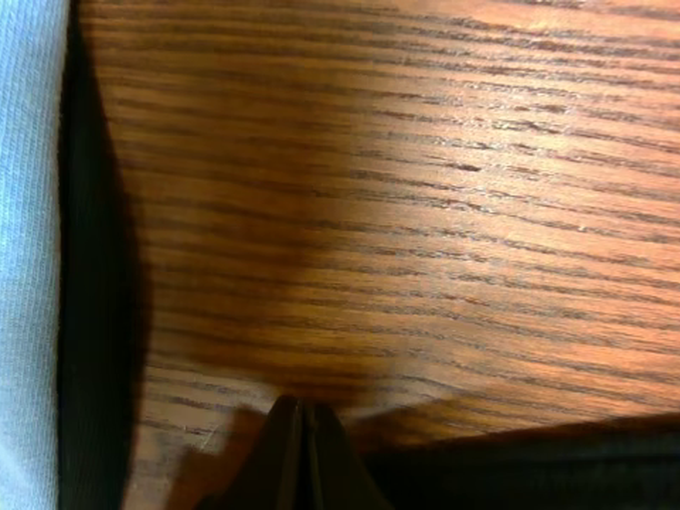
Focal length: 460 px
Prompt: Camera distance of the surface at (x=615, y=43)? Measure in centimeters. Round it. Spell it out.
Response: Eight centimetres.

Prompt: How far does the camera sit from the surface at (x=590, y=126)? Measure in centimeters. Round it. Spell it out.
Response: Nine centimetres.

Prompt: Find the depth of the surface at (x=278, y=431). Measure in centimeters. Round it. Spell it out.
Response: Eight centimetres.

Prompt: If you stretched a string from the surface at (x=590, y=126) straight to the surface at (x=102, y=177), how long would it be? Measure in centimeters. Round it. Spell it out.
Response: Nine centimetres.

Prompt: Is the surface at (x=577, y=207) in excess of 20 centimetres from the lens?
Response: No.

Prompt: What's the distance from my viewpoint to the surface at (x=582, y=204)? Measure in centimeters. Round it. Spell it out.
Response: Nine centimetres.

